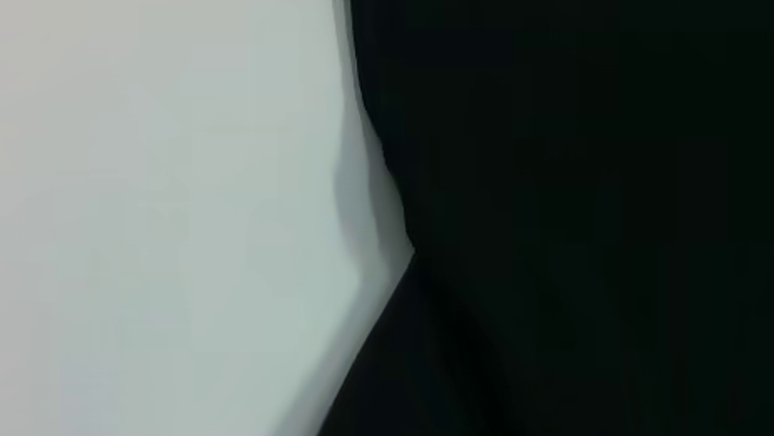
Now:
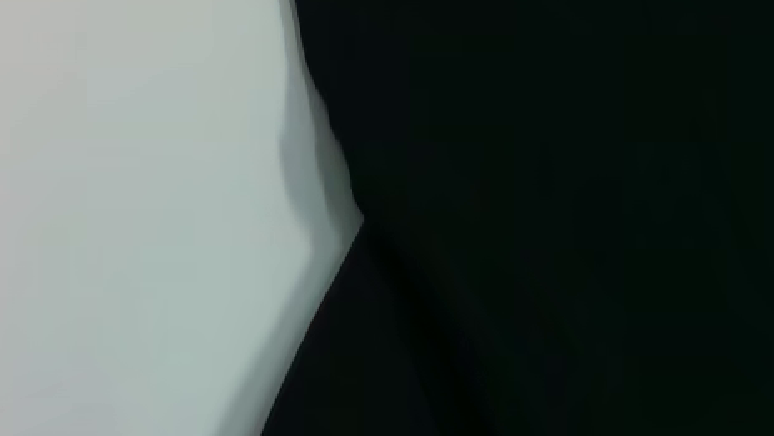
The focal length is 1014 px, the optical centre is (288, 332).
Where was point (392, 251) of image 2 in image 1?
[440, 284]
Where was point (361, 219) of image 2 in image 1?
[412, 252]
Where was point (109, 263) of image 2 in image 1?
[168, 281]
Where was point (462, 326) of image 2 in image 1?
[507, 361]
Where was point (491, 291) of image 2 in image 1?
[535, 328]
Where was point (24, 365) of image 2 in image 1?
[84, 376]
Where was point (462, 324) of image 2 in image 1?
[507, 359]
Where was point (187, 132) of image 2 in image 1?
[246, 159]
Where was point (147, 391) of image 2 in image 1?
[201, 408]
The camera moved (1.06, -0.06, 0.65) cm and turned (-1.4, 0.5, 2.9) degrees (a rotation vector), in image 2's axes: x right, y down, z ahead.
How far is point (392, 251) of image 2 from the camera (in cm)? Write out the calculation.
In image 1: (440, 284)
Lens distortion: small
Corrected for the turn = (440, 284) rotated by (1.4, -0.5, -2.9) degrees = (428, 252)
Disparity in x = 428 - 392 = 36 px
Pixels from centre = 428 - 288 = 140 px
Depth = (focal length * move right - pixels from centre * move ahead) / disparity = (1014 * 1.06 - 140 * 0.65) / 36 = (1074.84 - 91) / 36 = 983.84 / 36 = 27.3 cm
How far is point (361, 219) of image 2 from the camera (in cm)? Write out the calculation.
In image 1: (412, 252)
Lens distortion: small
Corrected for the turn = (412, 252) rotated by (1.4, -0.5, -2.9) degrees = (398, 221)
Disparity in x = 398 - 361 = 37 px
Pixels from centre = 398 - 288 = 110 px
Depth = (focal length * move right - pixels from centre * move ahead) / disparity = (1014 * 1.06 - 110 * 0.65) / 37 = (1074.84 - 71.5) / 37 = 1003.34 / 37 = 27.1 cm
